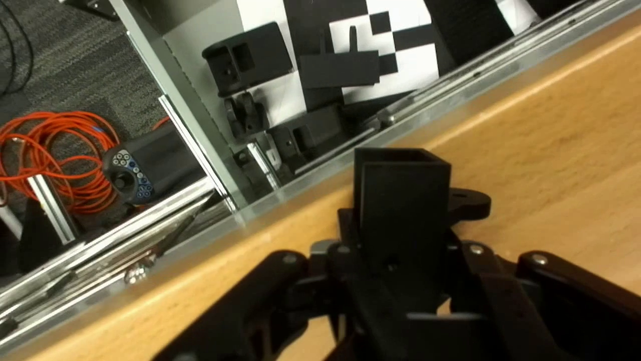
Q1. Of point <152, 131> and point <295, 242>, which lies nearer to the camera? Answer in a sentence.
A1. Between point <152, 131> and point <295, 242>, the lens is nearest to point <295, 242>.

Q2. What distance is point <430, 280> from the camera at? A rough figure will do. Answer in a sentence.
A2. Seen from the camera, point <430, 280> lies at a depth of 6 in.

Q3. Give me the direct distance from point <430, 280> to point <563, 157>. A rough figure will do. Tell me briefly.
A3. Straight-line distance, point <430, 280> to point <563, 157>: 4 in.

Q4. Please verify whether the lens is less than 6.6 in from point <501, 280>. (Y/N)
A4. Y

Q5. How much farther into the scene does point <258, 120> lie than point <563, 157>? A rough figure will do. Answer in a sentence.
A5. Point <258, 120> is farther from the camera than point <563, 157> by 8 in.

